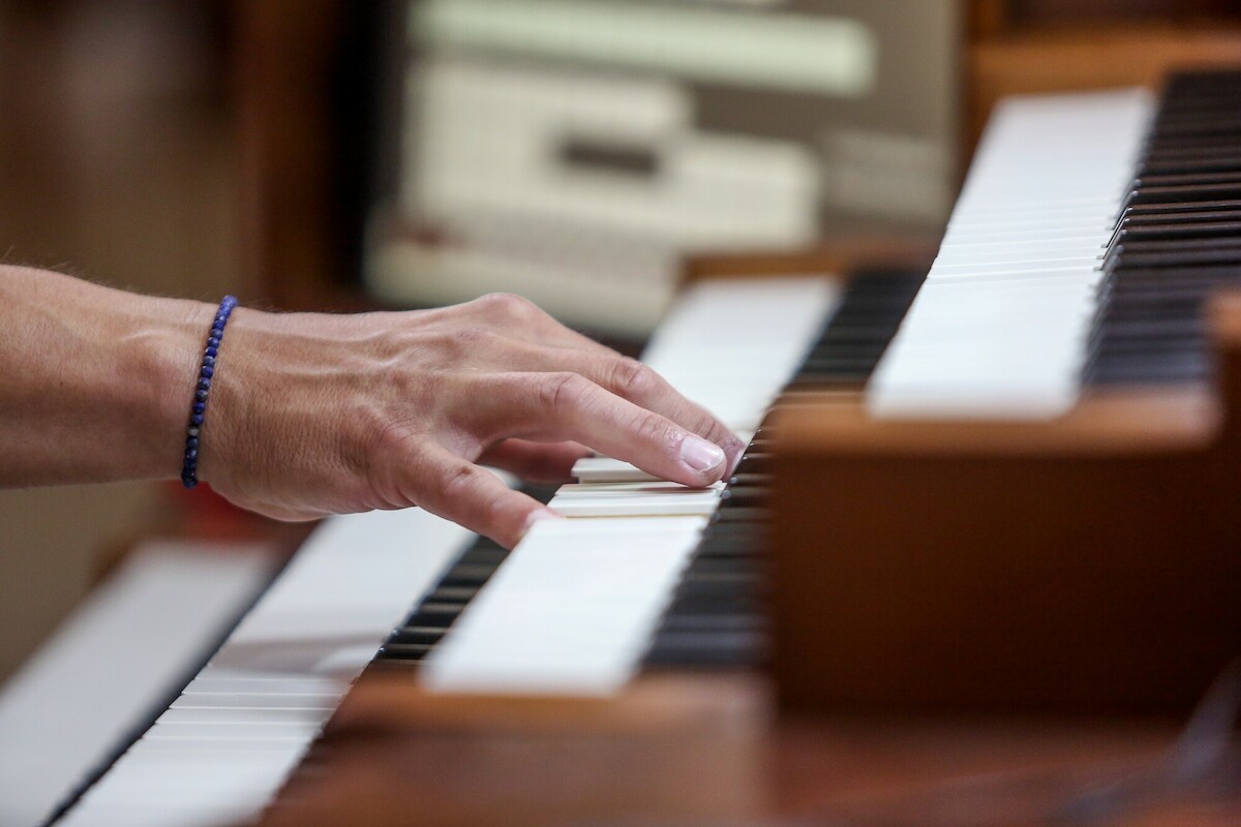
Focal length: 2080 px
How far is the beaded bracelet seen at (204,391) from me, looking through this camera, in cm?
64.8cm

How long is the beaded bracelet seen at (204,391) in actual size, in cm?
6.0cm

